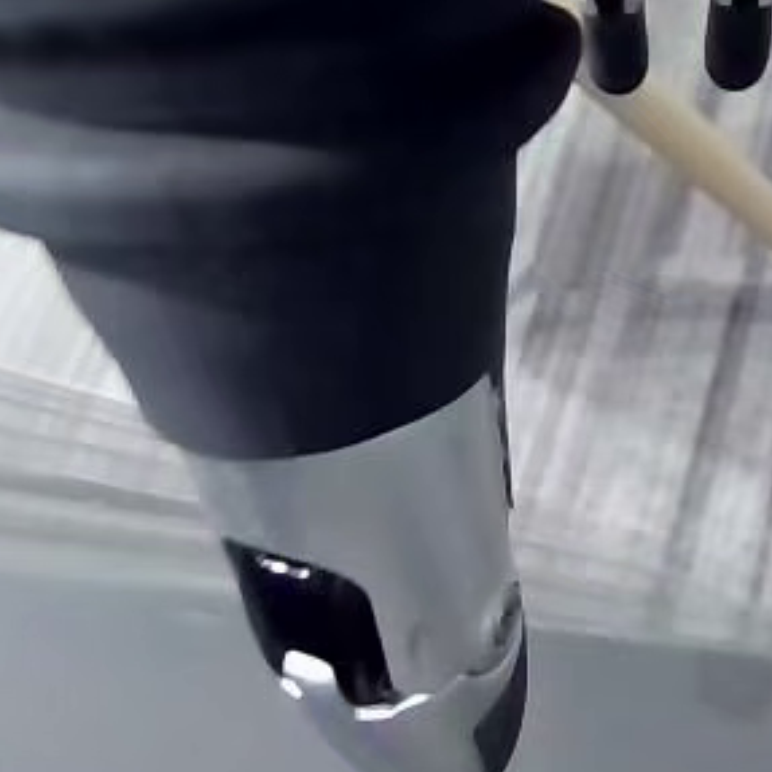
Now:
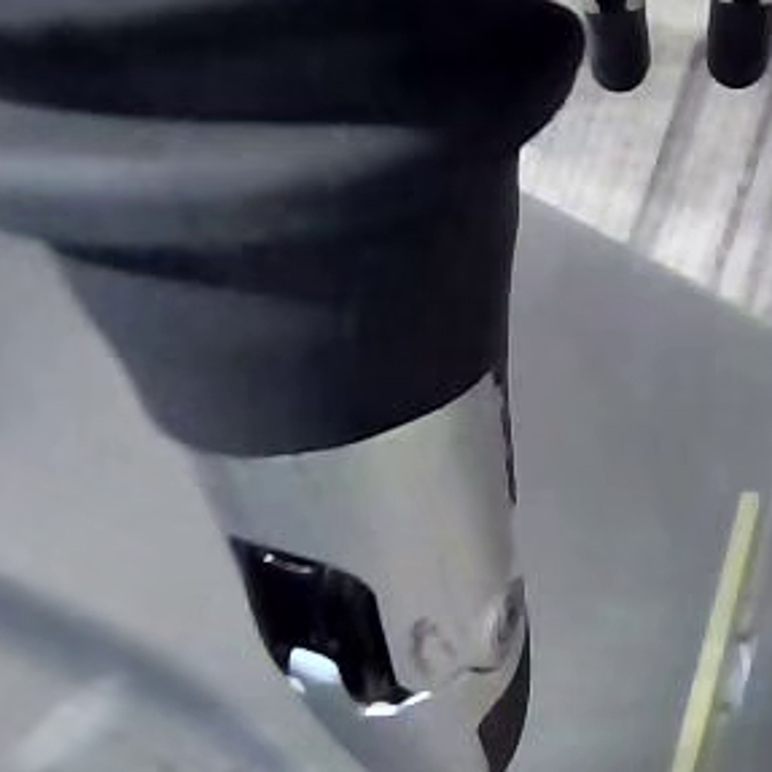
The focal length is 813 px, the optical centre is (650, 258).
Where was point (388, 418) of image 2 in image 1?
on the gripper
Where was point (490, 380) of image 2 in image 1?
on the gripper
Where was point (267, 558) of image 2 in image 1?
on the gripper
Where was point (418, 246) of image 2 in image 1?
on the gripper
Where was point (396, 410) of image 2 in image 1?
on the gripper
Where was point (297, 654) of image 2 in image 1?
on the gripper
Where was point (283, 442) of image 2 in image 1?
on the gripper
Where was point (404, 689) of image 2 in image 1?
on the gripper
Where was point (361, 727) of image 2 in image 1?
on the gripper
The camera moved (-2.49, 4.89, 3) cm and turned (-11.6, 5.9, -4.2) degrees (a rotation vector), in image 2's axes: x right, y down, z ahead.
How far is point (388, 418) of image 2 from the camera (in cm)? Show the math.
Same point in image 1: it moves with the camera, so can't triangulate
Depth by eye ≈ 6.4 cm
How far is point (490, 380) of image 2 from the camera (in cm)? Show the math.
Same point in image 1: it moves with the camera, so can't triangulate
Depth by eye ≈ 7.3 cm
